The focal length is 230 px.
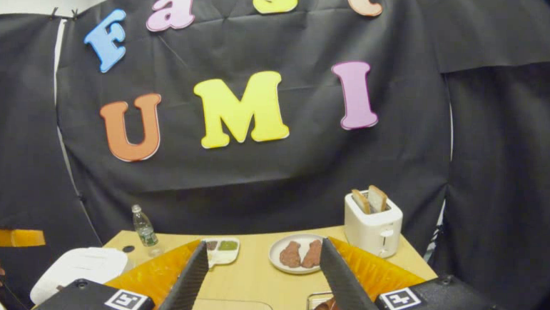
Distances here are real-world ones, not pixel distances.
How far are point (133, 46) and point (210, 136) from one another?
61.7 centimetres

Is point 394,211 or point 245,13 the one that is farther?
point 245,13

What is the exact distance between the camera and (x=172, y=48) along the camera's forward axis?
824 millimetres

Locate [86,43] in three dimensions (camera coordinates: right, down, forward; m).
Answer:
(-0.901, -0.621, 0.700)

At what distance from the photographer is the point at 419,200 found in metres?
0.917

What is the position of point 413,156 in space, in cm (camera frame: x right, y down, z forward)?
(62.1, 0.9, 89.8)

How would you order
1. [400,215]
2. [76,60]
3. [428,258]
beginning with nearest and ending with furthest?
[400,215] < [76,60] < [428,258]

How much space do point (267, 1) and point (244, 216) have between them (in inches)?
43.29

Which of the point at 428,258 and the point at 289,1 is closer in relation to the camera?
the point at 289,1

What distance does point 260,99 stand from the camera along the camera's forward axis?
0.902 meters

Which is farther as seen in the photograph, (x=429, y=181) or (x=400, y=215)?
(x=429, y=181)

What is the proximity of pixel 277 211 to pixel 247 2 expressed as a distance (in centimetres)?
106.5

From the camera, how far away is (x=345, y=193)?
3.059 feet

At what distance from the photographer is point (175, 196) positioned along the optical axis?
0.904m

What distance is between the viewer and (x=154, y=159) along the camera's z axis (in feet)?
2.908

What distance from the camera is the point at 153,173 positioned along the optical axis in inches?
34.87

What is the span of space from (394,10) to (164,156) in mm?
1346

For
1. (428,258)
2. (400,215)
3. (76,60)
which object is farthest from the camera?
(428,258)

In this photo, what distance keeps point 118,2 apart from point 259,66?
900 millimetres

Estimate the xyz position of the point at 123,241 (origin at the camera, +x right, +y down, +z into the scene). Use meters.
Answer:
(-0.635, 0.418, 0.756)

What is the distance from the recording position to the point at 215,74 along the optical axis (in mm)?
879

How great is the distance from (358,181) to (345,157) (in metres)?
0.133

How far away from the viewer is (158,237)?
0.806m
